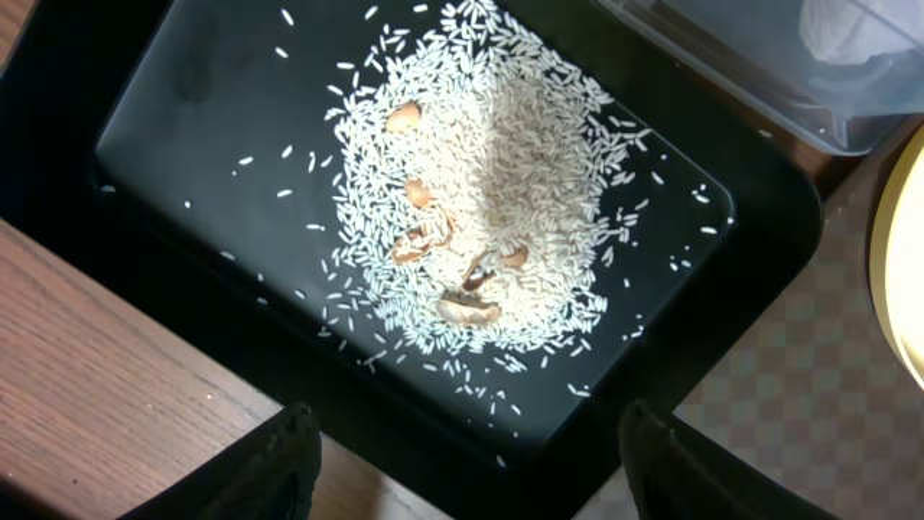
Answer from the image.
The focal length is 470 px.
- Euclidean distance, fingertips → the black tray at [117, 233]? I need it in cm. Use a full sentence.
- The gap between the jaw tips and the black tray at [117, 233] is about 18.9 cm.
